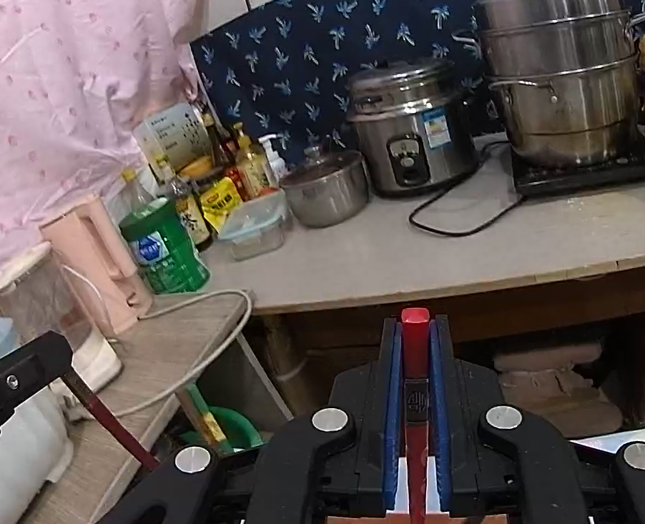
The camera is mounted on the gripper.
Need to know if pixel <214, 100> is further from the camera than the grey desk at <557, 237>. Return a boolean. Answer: True
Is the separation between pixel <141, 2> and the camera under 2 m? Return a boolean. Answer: True
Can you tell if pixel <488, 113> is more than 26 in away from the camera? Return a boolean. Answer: True
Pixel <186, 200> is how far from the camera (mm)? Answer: Approx. 1031 mm
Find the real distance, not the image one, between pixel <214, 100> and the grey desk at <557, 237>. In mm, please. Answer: Approx. 1059 mm
